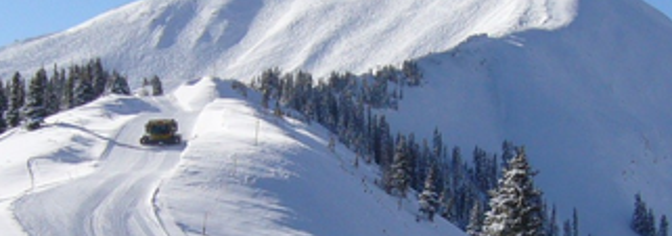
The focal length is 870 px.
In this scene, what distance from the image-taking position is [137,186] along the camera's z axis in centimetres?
5057

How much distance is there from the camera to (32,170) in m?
53.3

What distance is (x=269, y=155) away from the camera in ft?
200

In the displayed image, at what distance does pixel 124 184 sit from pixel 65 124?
25067 millimetres

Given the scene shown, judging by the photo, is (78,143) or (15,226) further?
(78,143)

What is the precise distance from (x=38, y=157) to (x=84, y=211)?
52.2ft

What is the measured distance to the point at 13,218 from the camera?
3860 cm

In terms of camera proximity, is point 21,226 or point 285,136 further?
point 285,136

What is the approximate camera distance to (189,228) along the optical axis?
4310 cm

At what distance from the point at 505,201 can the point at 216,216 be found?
64.5 feet

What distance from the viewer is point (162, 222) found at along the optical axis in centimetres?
4297

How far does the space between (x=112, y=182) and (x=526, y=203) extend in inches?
1121

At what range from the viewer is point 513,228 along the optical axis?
3100 cm

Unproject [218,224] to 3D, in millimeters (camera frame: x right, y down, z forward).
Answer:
(-6061, 5543, 44912)

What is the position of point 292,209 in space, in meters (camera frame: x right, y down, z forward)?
(-2.58, 5.43, 50.96)

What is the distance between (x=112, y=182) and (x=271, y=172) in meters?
10.4

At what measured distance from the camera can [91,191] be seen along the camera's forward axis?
158 feet

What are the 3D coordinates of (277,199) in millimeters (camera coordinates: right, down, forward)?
(-3523, 4938, 52266)

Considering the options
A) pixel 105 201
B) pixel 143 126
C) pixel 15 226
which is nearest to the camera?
pixel 15 226

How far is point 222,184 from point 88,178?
7.91 m

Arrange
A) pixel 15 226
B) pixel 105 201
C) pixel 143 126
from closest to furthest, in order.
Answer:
pixel 15 226 → pixel 105 201 → pixel 143 126

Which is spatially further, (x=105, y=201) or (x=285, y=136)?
(x=285, y=136)

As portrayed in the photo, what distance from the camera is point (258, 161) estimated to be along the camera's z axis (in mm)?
58530
